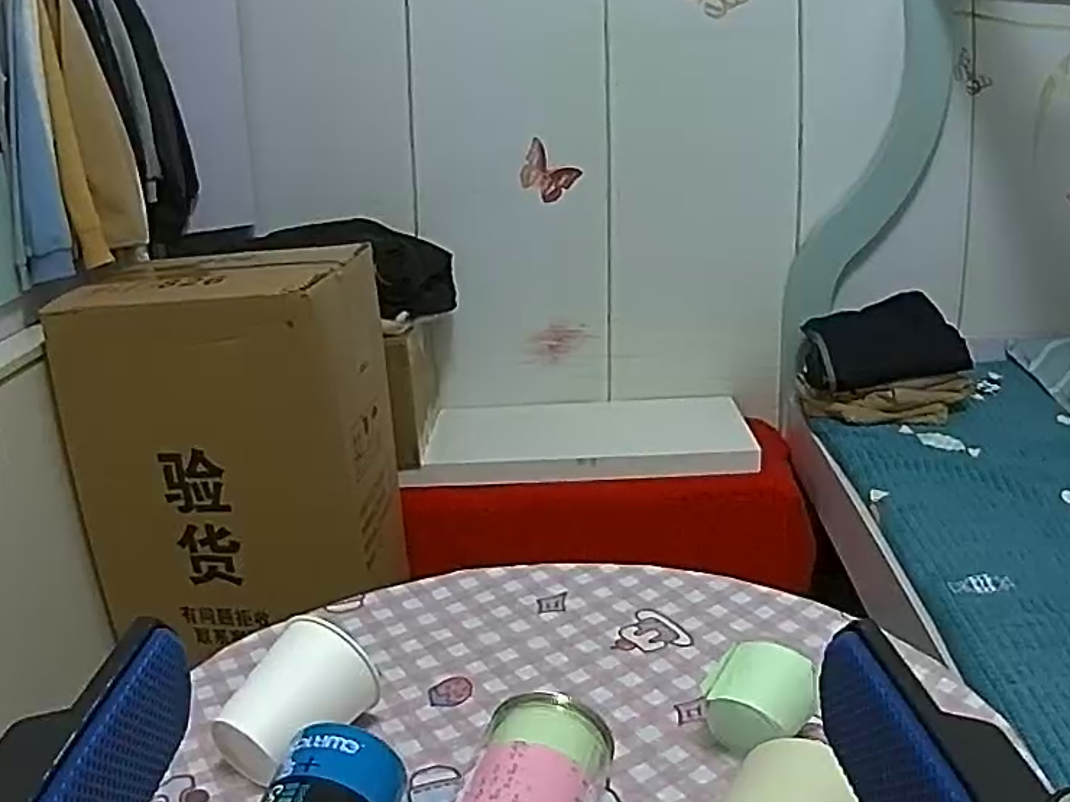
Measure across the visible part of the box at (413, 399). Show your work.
Physical size ≈ 27.1 cm
Edge pixels: (413, 320), (413, 467)
Size in the image = 467 - 320 = 147 px
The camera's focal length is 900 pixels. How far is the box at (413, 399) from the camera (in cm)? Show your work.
Distance = focal length · physical size / size in the image = 900 · 27.1 / 147 = 165.9 cm
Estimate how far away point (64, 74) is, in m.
1.28
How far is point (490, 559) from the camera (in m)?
1.60
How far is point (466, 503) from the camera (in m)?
1.57
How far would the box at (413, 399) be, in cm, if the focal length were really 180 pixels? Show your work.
Distance = focal length · physical size / size in the image = 180 · 27.1 / 147 = 33.2 cm
